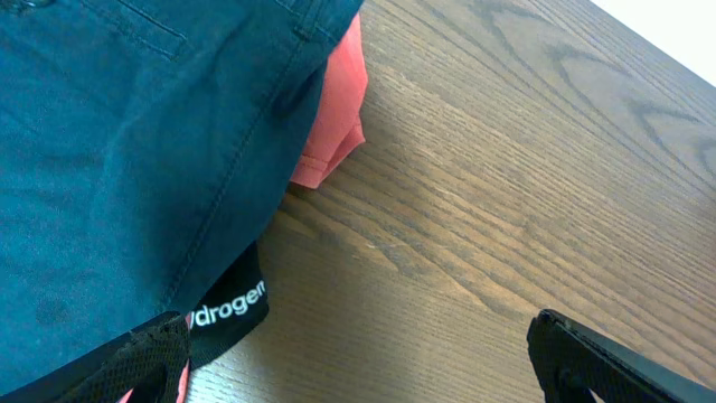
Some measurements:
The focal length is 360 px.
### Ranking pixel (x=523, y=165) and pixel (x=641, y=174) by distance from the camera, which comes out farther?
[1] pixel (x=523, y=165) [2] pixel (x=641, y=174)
2

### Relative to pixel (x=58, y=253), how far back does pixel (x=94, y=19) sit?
1 in

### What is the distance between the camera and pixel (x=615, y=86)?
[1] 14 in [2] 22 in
1

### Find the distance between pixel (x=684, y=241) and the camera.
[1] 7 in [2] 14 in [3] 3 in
2

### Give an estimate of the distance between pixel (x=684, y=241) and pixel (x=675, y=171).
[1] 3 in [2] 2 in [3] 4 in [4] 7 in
1

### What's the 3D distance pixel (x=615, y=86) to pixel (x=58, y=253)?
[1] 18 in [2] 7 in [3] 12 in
1

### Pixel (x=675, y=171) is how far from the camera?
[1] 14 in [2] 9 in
1

